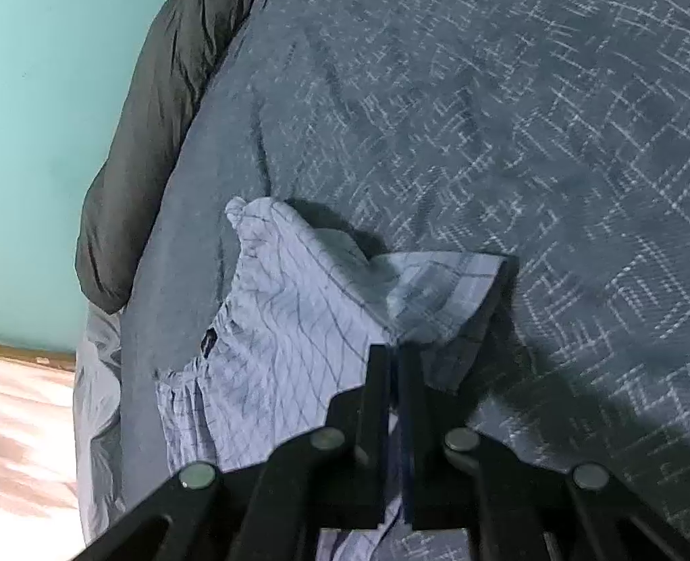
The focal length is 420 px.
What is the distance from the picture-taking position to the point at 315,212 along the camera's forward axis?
9.78 inches

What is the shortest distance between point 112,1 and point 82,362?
127.0 cm

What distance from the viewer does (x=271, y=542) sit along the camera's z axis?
0.054 m

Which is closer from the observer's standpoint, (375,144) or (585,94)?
(585,94)

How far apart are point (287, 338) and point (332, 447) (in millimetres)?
160

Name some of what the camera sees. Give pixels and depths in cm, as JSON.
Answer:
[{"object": "bedspread", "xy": [629, 58], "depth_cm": 8.8}]

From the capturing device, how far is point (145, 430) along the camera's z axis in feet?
2.242

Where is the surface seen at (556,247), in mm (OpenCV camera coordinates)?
(66, -10, 117)

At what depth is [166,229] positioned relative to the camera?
2.529 feet

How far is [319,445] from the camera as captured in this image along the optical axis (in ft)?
0.260

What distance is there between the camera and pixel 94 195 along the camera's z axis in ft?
3.394

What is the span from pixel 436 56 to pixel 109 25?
1118mm

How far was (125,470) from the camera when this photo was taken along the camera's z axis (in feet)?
3.030

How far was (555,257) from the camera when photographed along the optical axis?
0.117m

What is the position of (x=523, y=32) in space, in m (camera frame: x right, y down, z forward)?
(0.068, -0.097, 0.130)

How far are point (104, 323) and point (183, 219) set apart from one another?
2.950ft

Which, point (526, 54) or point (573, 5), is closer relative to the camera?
point (573, 5)

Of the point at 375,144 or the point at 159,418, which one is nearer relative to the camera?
the point at 375,144
